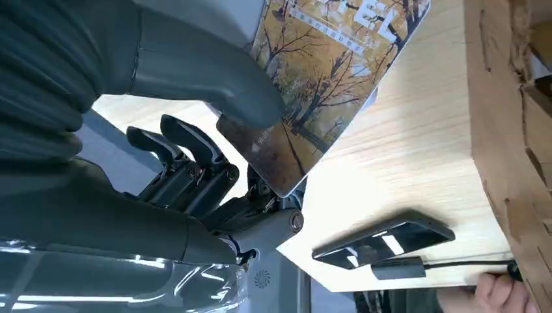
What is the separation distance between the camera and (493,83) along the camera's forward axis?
124mm

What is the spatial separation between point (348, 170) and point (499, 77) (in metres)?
0.14

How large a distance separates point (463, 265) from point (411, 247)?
134mm

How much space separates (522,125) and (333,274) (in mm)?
415

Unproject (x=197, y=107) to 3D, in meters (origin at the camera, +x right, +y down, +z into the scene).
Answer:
(-0.061, -0.039, 0.216)

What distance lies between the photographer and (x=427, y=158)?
227mm

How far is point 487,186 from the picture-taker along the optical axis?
192mm

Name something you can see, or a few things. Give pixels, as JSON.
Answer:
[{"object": "card", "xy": [326, 77]}]

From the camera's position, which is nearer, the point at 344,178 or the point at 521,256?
the point at 521,256

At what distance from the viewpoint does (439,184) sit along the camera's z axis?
0.25m

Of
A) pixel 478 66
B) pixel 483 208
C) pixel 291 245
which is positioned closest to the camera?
pixel 478 66

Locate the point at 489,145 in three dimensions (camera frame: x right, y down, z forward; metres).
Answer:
(0.122, -0.008, 0.159)

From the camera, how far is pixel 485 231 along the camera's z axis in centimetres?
31.5

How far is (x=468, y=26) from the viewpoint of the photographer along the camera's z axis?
136 mm

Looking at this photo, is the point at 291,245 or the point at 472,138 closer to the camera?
the point at 472,138

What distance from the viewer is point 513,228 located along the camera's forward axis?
0.515 feet

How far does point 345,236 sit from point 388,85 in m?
0.23

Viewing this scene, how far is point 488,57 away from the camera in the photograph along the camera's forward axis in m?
0.12
